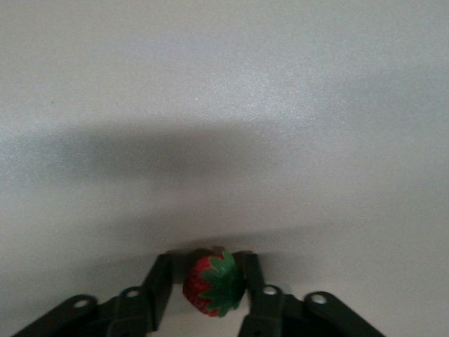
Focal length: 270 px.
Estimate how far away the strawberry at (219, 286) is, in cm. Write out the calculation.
Real span ≈ 3.0 cm
Opposite edges: (195, 263), (238, 305)
Span in pixels = sqrt((238 - 195)^2 + (305 - 263)^2) = 60 px
Depth = focal length * real span / span in pixels = 270 * 3.0 / 60 = 13.5 cm
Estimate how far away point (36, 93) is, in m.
0.139
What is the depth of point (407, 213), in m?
0.157
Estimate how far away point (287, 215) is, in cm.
15.5
